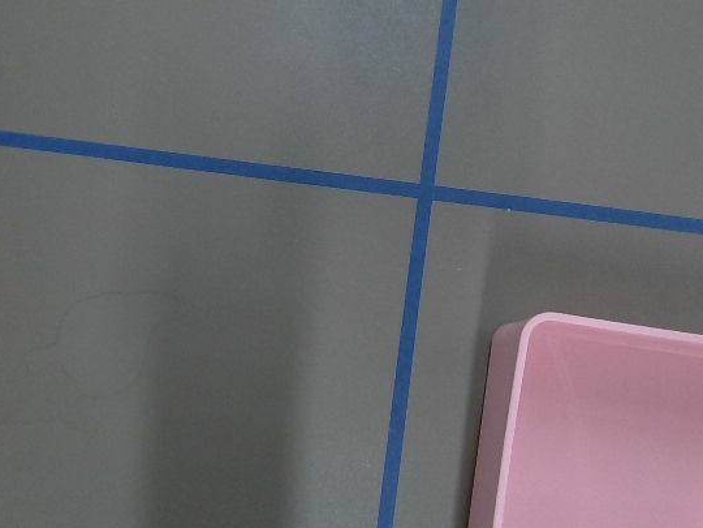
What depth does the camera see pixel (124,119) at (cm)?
41.0 cm
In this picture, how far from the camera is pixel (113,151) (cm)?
40.8 cm
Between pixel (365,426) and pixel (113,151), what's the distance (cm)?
24.9 cm
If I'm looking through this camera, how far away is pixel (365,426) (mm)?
397 mm
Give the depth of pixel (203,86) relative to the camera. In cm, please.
41.0 cm
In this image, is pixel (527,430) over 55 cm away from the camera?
No
